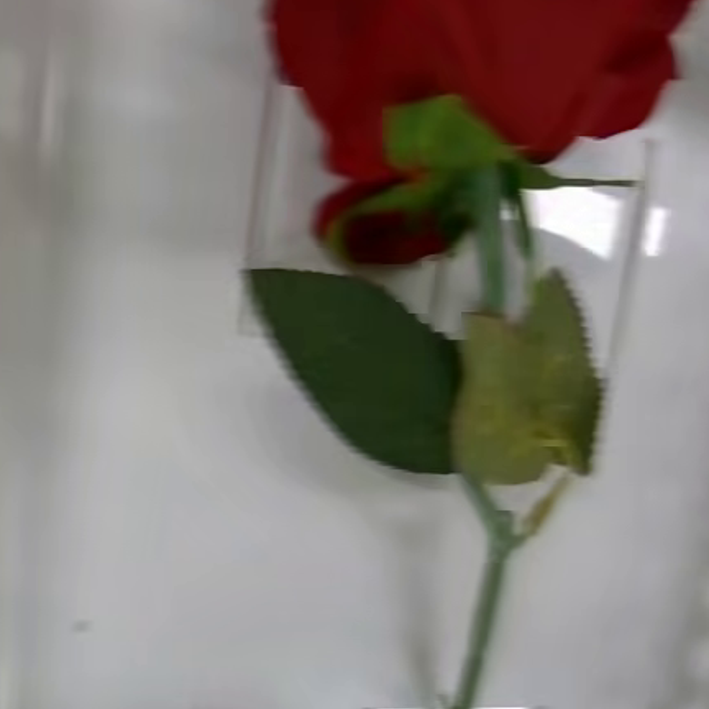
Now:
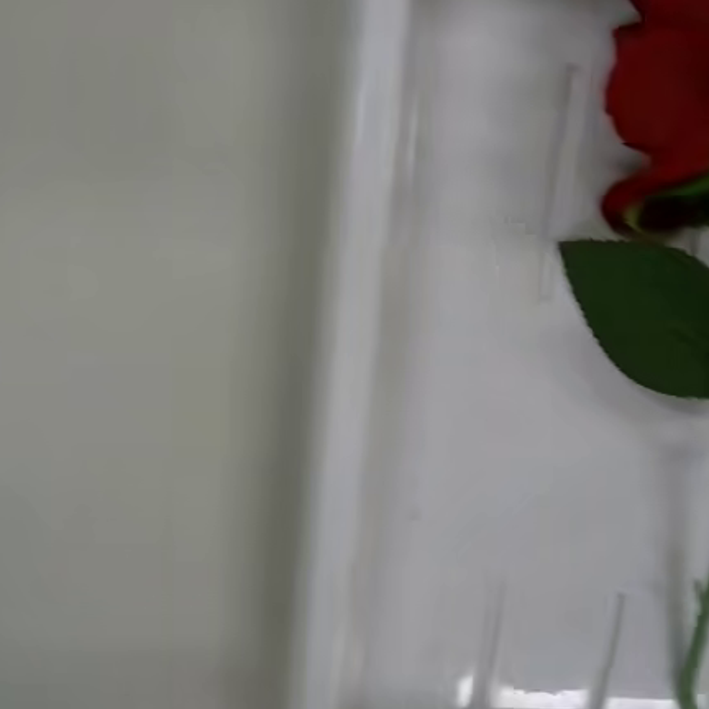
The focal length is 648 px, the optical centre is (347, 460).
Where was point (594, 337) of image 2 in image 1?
[305, 391]
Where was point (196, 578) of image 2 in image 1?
out of view
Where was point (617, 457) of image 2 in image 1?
[345, 540]
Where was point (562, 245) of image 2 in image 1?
[255, 272]
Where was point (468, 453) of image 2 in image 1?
[148, 542]
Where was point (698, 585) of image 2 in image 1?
[453, 690]
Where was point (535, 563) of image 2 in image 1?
[249, 679]
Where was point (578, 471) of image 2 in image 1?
[296, 561]
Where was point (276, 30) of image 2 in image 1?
out of view
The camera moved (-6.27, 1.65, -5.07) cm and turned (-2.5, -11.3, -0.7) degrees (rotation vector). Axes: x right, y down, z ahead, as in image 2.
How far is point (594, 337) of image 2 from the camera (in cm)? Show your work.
In image 1: (305, 391)
Lens distortion: small
Without the rotation = (305, 391) rotated by (2.5, 11.3, 0.7) degrees = (435, 362)
Parallax in x = 435 - 594 = -159 px
Pixels from centre = 435 - 347 = 88 px
Depth = (focal length * move right - pixels from centre * move ahead) / parallax = (648 * (-6.27) - 88 * (-5.07)) / (-159) = (-4062.96 - (-446.16)) / (-159) = -3616.8 / (-159) = 22.7 cm
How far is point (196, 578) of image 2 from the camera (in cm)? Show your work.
In image 1: out of view, so can't triangulate
Estimated depth ~ 24.4 cm
